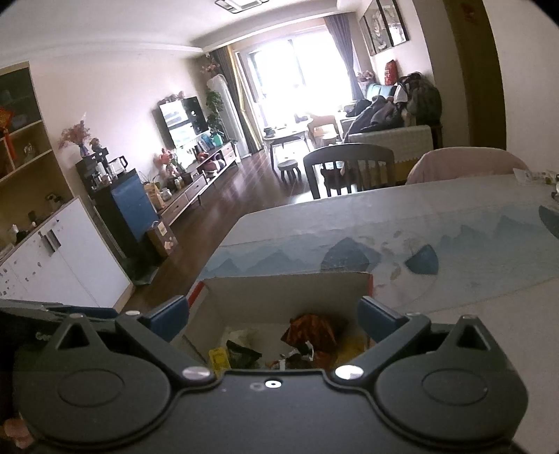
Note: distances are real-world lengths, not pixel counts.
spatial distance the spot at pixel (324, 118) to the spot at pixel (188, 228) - 283 cm
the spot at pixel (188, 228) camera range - 267 cm
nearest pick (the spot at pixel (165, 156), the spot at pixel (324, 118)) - the spot at pixel (165, 156)
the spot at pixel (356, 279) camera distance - 31 cm
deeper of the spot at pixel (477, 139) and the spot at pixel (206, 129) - the spot at pixel (206, 129)
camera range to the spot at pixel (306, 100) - 400 cm
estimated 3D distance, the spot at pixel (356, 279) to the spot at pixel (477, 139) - 217 cm
